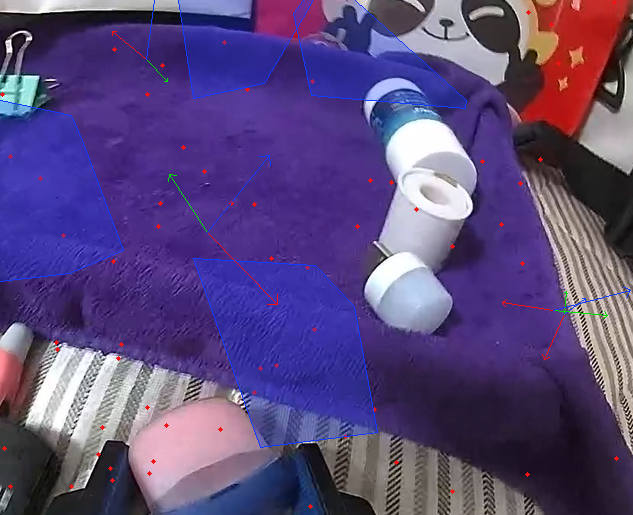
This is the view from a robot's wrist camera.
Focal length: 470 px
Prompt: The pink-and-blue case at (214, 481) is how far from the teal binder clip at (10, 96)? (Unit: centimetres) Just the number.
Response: 24.2

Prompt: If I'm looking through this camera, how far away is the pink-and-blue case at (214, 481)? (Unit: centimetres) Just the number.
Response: 9.3

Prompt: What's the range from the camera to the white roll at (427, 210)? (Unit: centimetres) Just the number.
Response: 16.1

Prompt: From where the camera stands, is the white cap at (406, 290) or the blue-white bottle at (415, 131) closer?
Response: white cap

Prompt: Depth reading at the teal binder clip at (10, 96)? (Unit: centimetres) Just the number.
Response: 21.7

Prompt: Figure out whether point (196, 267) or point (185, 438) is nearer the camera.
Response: point (185, 438)

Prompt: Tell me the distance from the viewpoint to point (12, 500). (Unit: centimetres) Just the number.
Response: 8.5

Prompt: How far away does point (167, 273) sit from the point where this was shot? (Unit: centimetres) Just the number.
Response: 11.2

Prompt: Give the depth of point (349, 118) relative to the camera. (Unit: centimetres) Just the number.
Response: 25.8

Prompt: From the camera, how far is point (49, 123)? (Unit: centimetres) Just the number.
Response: 21.8

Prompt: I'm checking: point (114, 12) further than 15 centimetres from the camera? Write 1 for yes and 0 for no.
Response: 1

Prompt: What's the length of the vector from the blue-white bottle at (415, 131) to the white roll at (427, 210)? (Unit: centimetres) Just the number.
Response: 5.4

